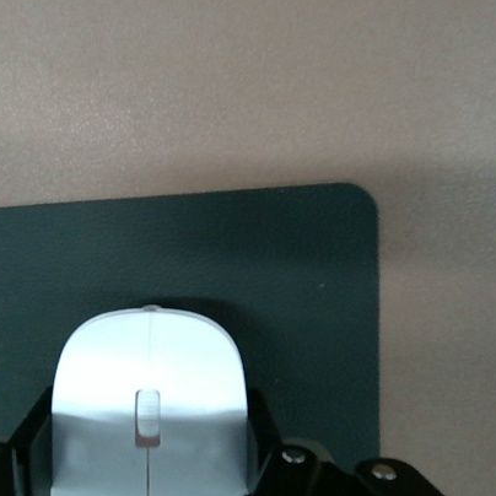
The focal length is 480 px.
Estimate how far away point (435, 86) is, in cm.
14.3
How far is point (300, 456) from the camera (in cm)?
11.4
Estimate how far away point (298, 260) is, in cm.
15.5
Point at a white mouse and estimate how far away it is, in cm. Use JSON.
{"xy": [150, 399], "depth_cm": 13.1}
